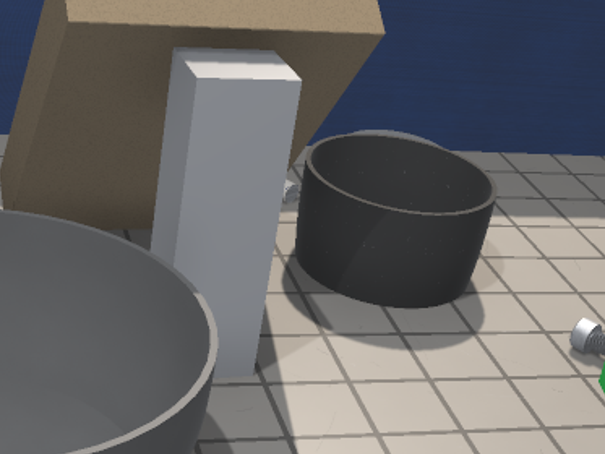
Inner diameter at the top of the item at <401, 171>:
11 cm
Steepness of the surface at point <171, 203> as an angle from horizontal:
90°
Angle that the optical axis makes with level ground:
26°
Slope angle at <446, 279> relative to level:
85°
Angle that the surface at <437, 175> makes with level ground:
89°
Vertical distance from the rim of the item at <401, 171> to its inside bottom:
6 cm
